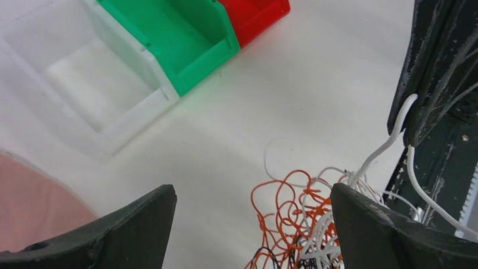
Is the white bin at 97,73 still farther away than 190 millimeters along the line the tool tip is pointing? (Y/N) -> Y
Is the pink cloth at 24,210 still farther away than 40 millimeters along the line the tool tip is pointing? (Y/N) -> Y
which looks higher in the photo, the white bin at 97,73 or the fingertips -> The white bin at 97,73
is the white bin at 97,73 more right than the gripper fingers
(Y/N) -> N
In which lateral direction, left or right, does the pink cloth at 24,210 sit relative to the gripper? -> Left
